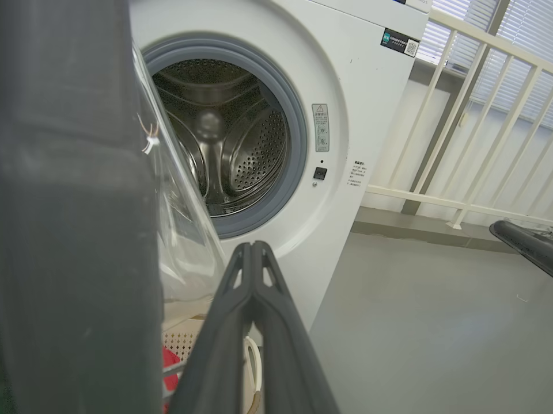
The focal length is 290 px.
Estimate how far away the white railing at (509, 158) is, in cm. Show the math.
True size: about 71.2 cm
Edges: (487, 214), (548, 62)
Size in pixels = sqrt((548 - 487)^2 + (214 - 62)^2) = 164 px
Distance = focal length * true size / size in pixels = 290 * 71.2 / 164 = 125.9 cm
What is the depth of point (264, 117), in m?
0.73
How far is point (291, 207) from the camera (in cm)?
52.2
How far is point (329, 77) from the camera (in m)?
0.43
